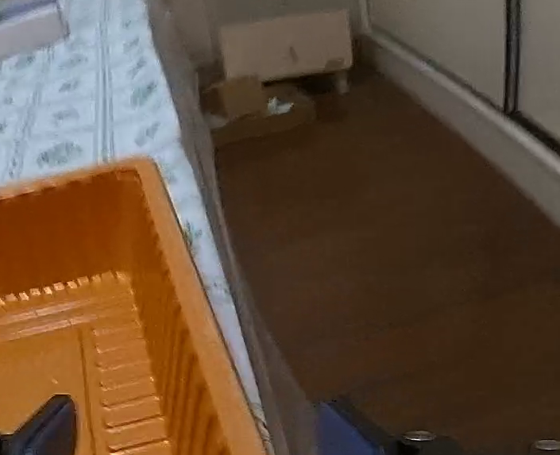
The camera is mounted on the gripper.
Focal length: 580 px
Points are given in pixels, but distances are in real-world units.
Find the distance between the point at (86, 218) and the point at (102, 28). Use a full sentence. Answer: Between the point at (86, 218) and the point at (102, 28), the distance is 61.9 cm.
How far off is the point at (97, 261) from whoever took this picture? Use a full sentence. Answer: From the lens, the point at (97, 261) is about 34.7 cm away.
camera to the point at (554, 82) distance pls
Use a full sentence. Answer: The point at (554, 82) has a depth from the camera of 113.9 cm.
The point at (86, 218) or the point at (102, 28): which one is nearer the camera? Use a full sentence. Answer: The nearer to the camera, of the point at (86, 218) and the point at (102, 28), is the point at (86, 218).
